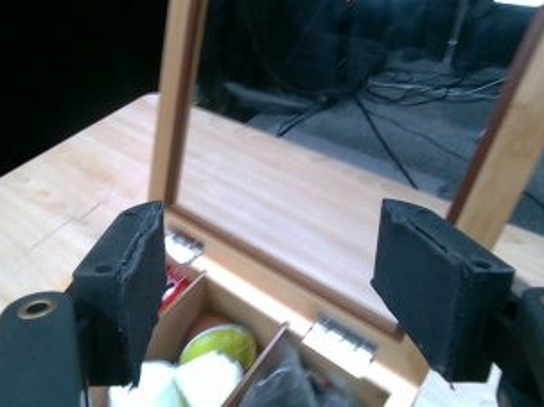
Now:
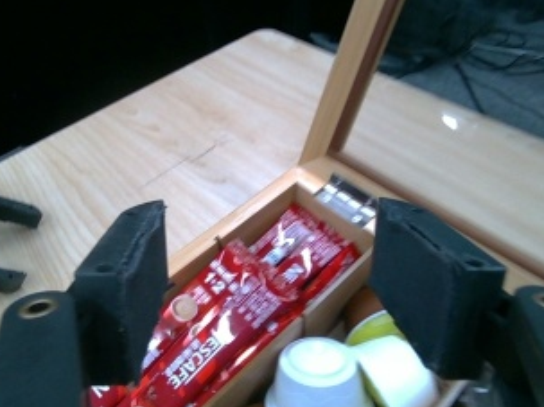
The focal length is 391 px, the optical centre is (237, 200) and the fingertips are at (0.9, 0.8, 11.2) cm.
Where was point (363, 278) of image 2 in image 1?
[197, 305]
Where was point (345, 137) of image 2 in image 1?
[177, 191]
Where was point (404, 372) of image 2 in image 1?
[214, 382]
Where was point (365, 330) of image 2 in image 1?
[191, 350]
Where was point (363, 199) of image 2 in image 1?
[192, 242]
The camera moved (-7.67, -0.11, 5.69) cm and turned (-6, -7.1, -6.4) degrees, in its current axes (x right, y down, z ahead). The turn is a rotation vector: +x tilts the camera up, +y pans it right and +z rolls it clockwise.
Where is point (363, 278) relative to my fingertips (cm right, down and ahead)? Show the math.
In image 1: (197, 305)
Lens distortion: small
Without the rotation = (197, 305) rotated by (6, 7.1, 6.4) degrees = (237, 259)
Parallax in x = 237 - 363 = -126 px
Pixels from centre = 237 - 237 = 0 px
Depth = (focal length × move right - pixels from centre × move ahead) / parallax = (391 × (-7.67) - 0 × 5.69) / (-126) = (-2998.97 - 0) / (-126) = -2998.97 / (-126) = 23.8 cm
Right of the camera = (x - centre x) × depth / focal length = (363 - 237) × 23.8 / 391 = 7.7 cm
Down from the camera = (y - centre y) × depth / focal length = (278 - 200) × 23.8 / 391 = 4.7 cm
From the fingertips = (right, down, depth) - fingertips = (7.7, 4.7, 23.8) - (0.9, 0.8, 11.2) = (6.8, 3.9, 12.6) cm
Between the fingers? no
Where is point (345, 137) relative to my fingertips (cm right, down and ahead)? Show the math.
In image 1: (177, 191)
Lens distortion: small
Without the rotation = (177, 191) rotated by (6, 7.1, 6.4) degrees = (229, 146)
Parallax in x = 229 - 345 = -116 px
Pixels from centre = 229 - 237 = -8 px
Depth = (focal length × move right - pixels from centre × move ahead) / parallax = (391 × (-7.67) - (-8) × 5.69) / (-116) = (-2998.97 - (-45.52)) / (-116) = -2953.45 / (-116) = 25.5 cm
Right of the camera = (x - centre x) × depth / focal length = (345 - 237) × 25.5 / 391 = 7.0 cm
Down from the camera = (y - centre y) × depth / focal length = (137 - 200) × 25.5 / 391 = -4.1 cm
From the fingertips = (right, down, depth) - fingertips = (7.0, -4.1, 25.5) - (0.9, 0.8, 11.2) = (6.1, -4.9, 14.3) cm
Between the fingers? no
